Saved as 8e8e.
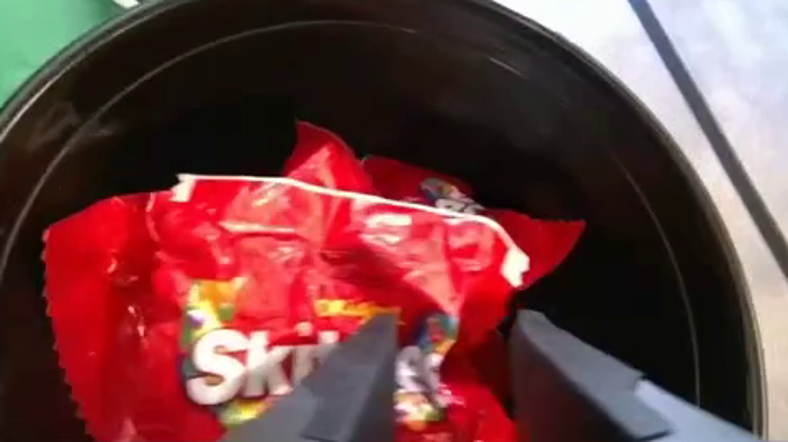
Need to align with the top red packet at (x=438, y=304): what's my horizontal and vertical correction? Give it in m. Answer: About 0.004m left and 0.005m up.
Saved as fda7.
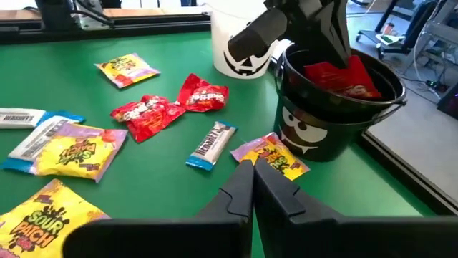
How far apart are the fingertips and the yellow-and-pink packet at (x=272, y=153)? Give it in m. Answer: 0.201m from the fingertips.
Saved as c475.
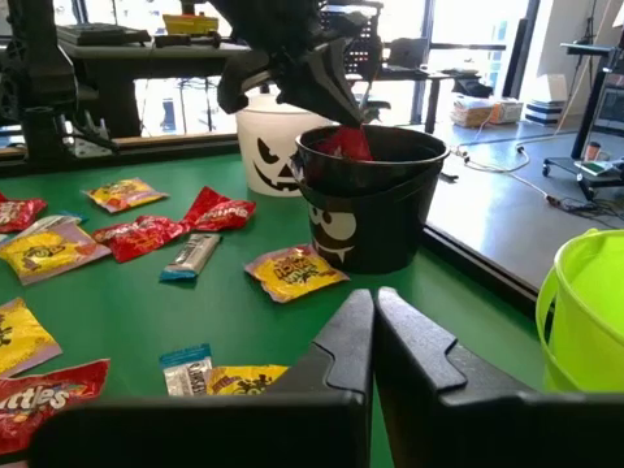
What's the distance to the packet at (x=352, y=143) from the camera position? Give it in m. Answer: Depth: 0.409m.
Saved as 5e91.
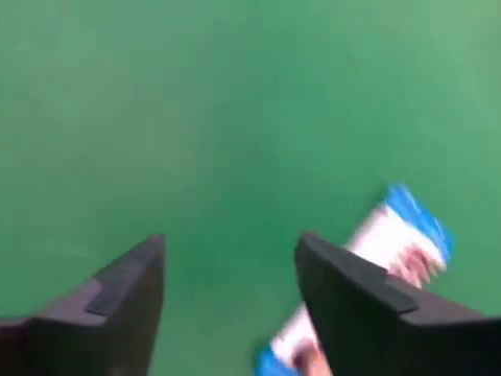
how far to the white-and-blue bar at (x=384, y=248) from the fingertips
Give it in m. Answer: The fingertips are 0.067m from the white-and-blue bar at (x=384, y=248).
